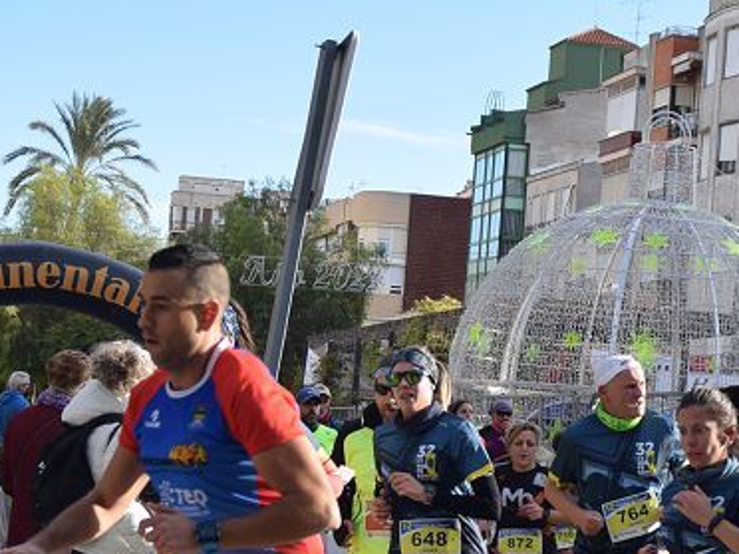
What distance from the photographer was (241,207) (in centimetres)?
7628

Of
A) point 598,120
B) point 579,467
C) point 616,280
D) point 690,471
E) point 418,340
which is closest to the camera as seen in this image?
point 690,471

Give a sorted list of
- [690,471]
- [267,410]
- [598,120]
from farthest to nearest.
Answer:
[598,120] > [690,471] > [267,410]

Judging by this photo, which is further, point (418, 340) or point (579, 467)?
point (418, 340)

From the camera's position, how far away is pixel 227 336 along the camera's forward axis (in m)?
5.62

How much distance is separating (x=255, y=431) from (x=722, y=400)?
115 inches

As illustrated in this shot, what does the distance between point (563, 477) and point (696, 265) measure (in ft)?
76.7

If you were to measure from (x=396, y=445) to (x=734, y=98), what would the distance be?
166 ft

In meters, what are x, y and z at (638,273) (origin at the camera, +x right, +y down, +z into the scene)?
(4.31, -0.07, 32.41)

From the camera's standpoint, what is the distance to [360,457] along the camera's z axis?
32.6 feet

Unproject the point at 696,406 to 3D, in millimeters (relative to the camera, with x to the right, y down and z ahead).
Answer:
(1214, 479, 7494)

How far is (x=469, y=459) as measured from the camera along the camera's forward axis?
28.4ft

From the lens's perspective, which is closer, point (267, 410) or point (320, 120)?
point (267, 410)

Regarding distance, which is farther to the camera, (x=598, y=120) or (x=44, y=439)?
(x=598, y=120)

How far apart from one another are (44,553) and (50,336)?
216 feet

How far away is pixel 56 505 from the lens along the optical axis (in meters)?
8.87

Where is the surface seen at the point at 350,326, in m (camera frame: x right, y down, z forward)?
(-0.69, 1.86, 75.90)

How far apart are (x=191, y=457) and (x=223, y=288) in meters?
0.45

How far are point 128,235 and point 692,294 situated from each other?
44867 mm

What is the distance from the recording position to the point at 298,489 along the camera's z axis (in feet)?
16.7

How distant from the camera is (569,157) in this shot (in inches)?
3145

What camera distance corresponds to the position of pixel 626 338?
32024 mm

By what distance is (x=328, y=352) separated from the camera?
58.9 m
